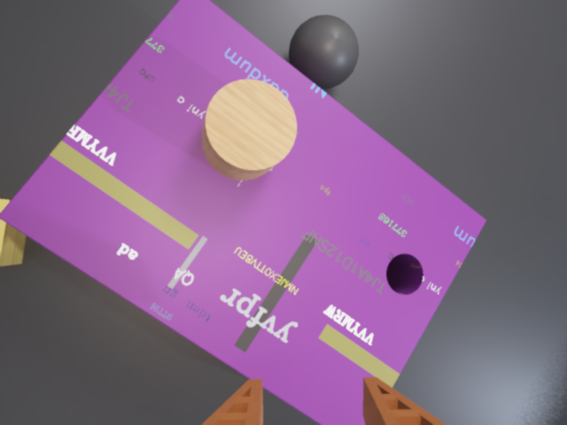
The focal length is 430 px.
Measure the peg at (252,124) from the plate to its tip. 0.029m
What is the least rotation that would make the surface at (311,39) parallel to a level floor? 39 deg
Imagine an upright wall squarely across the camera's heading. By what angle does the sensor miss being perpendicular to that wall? 15 deg
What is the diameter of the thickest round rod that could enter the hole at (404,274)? 0.021m
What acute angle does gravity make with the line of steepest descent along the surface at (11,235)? 0 deg
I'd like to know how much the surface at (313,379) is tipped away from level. 0 deg
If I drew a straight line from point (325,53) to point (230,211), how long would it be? 0.111m
